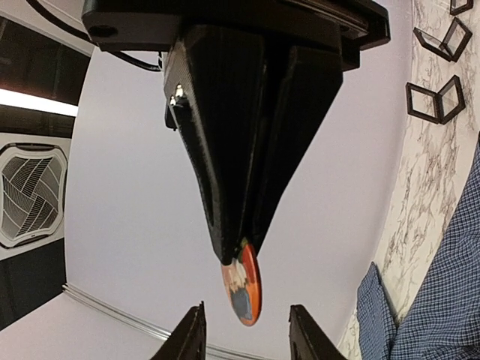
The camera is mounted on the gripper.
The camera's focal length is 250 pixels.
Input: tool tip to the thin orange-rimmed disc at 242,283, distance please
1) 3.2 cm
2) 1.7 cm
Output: 2
